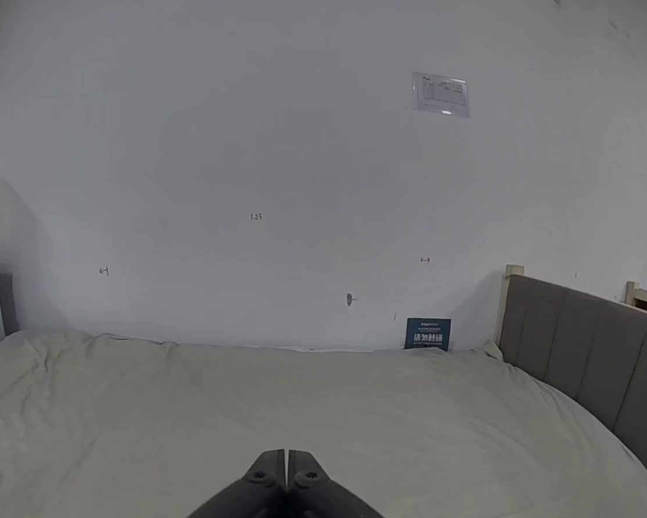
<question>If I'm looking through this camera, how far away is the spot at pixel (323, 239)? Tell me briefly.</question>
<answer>Close to 116.1 centimetres.</answer>
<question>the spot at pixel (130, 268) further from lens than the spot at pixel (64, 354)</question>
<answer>yes</answer>
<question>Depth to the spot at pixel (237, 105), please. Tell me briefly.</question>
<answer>Approximately 111.5 centimetres.</answer>
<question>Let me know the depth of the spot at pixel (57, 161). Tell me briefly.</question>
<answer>About 109.7 centimetres from the camera.</answer>
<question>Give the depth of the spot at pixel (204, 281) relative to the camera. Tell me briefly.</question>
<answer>About 115.1 centimetres from the camera.</answer>
